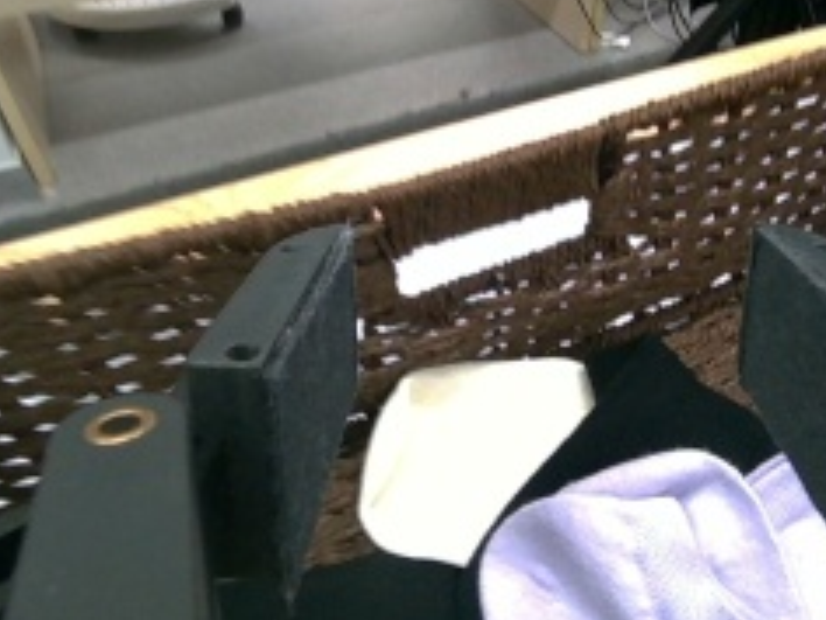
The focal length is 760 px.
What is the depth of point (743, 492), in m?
0.221
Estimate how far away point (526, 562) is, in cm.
22.6
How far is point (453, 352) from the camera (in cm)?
28.5
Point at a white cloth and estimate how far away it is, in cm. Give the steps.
Position in the image: (474, 422)
Endpoints: (379, 540), (521, 362)
Size in the image = √((521 - 379)² + (540 - 362)²) = 228 px
Actual size ≈ 8.3 cm
Distance from the camera = focal length · actual size / size in the image = 760 · 8.3 / 228 = 27.7 cm
